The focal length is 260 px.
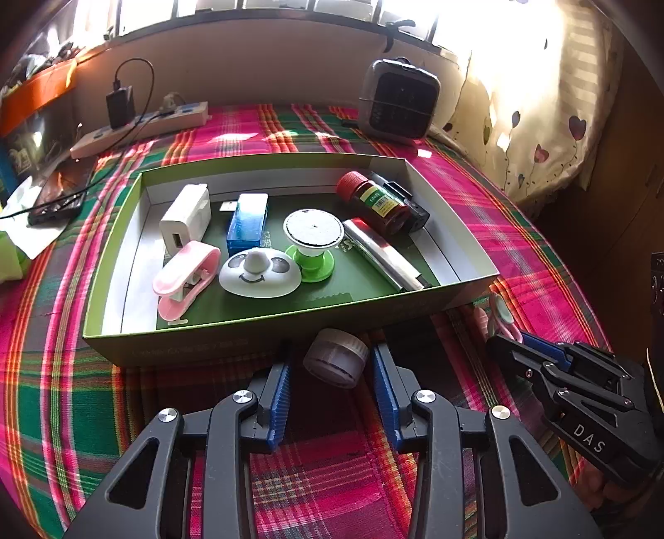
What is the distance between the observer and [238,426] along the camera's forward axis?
6.4 cm

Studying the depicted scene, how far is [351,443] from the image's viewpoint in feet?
0.348

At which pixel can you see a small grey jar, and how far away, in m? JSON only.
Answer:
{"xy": [335, 365], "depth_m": 0.105}

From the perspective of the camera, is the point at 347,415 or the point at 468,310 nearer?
the point at 347,415

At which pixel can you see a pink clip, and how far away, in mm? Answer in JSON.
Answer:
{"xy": [184, 277], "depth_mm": 114}

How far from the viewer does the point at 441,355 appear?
144 mm

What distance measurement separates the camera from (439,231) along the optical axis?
0.201 meters

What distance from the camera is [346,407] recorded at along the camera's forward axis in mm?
117

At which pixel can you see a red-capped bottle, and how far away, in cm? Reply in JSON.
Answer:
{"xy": [373, 203], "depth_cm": 17.8}

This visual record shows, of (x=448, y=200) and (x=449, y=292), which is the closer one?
(x=449, y=292)

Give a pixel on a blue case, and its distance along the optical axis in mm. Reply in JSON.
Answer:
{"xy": [247, 224], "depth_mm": 157}

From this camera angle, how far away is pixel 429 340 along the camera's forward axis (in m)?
0.149

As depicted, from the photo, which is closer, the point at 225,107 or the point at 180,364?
the point at 180,364

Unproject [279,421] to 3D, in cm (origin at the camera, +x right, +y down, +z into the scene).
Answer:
(-1.8, 4.8, 7.6)

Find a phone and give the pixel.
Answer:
(64, 181)

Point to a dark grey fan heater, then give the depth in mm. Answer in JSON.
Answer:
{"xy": [398, 99], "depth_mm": 297}

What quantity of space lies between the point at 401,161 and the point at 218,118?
0.314 meters

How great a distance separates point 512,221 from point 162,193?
0.414m

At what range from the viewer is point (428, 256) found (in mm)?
195

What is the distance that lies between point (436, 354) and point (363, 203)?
0.386 feet

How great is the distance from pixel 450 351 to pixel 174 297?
0.166 m

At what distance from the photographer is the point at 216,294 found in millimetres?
139

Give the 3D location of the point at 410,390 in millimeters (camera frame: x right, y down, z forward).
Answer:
(28, 38, 81)
